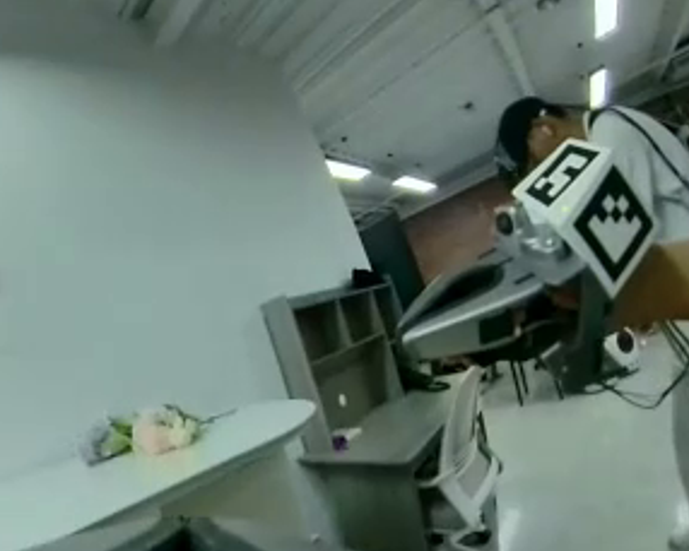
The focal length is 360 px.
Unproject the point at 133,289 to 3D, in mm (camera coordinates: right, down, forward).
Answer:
(-622, 29, 972)

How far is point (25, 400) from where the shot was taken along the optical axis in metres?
0.60

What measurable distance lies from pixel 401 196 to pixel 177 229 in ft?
18.15

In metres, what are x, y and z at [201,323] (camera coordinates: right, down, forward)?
(-0.464, 0.155, 1.137)

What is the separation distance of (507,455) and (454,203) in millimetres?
4751

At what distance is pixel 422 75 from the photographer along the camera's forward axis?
336.5cm

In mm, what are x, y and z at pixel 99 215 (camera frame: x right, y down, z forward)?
(-733, -219, 963)

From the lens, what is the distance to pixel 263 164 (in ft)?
5.79

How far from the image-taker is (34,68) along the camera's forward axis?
0.94m

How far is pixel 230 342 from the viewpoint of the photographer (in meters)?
1.21

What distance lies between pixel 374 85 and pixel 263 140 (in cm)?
180.2

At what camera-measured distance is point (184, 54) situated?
5.401 ft

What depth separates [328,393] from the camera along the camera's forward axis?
154.2 cm

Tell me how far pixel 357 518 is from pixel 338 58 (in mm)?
2865

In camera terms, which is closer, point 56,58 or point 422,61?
point 56,58

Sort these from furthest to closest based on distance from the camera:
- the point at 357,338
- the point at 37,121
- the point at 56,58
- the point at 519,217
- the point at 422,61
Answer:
the point at 422,61
the point at 357,338
the point at 56,58
the point at 37,121
the point at 519,217

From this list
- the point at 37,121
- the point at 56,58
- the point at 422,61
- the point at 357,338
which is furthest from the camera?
the point at 422,61

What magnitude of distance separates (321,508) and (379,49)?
9.897 feet

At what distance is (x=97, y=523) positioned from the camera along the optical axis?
11.41 inches

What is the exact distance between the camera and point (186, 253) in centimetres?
119.1

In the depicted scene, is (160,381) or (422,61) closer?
(160,381)

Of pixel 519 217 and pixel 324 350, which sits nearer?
pixel 519 217

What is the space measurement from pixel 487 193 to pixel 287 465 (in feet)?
20.39
